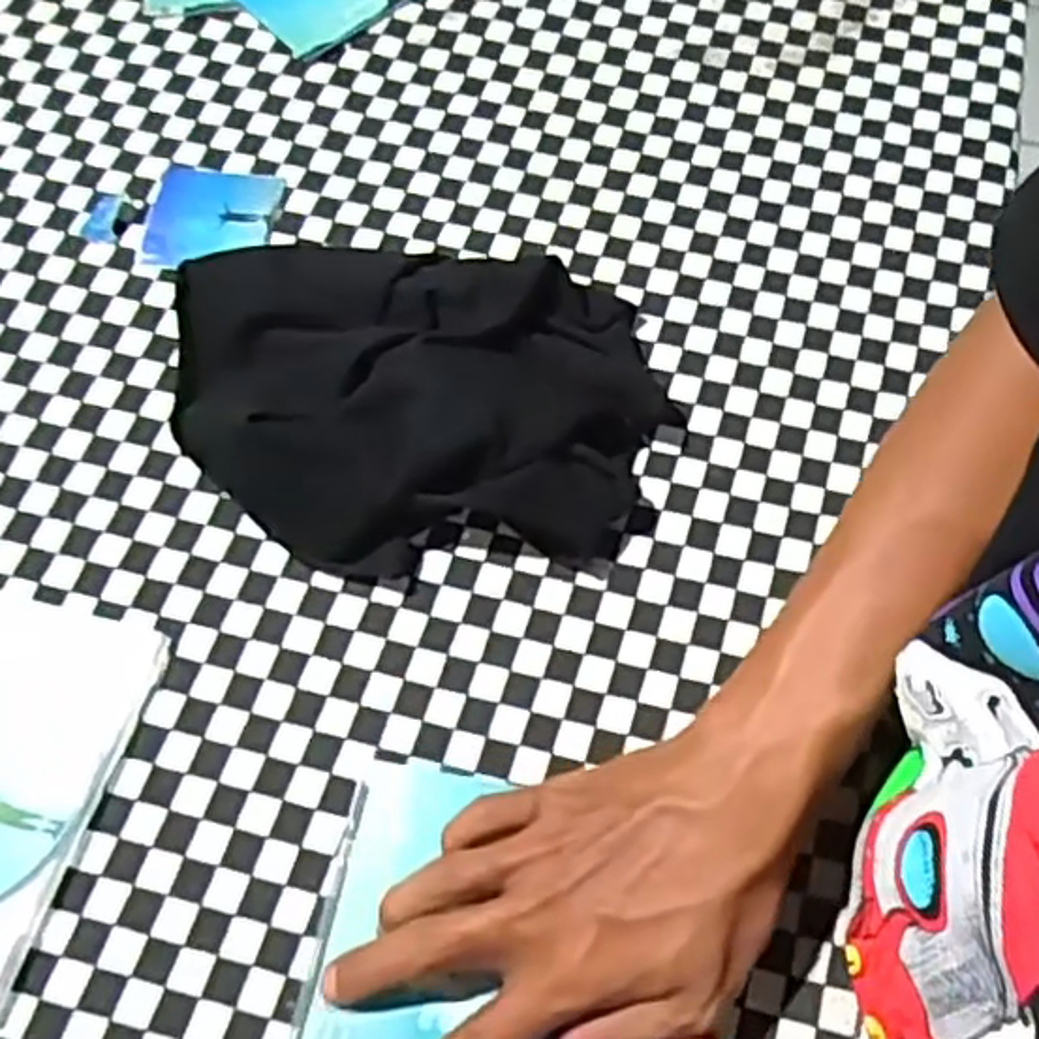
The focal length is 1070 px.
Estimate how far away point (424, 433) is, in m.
0.46
